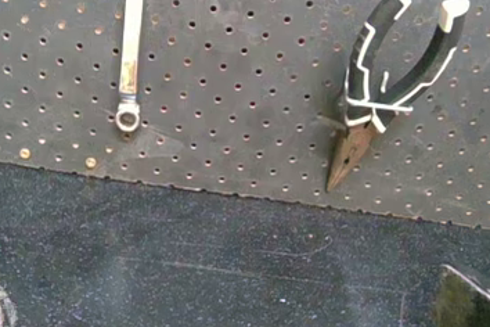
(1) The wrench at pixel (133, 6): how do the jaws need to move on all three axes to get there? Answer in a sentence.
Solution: 6.5 centimeters left, 1.5 centimeters up and 23.3 centimeters forward to get there.
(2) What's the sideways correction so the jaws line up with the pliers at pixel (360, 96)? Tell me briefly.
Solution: About 8.7 centimeters right.
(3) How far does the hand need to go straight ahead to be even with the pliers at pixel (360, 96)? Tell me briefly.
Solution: Approx. 20.8 centimeters.
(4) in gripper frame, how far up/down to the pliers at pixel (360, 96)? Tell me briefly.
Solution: You'd move 3.6 centimeters down.
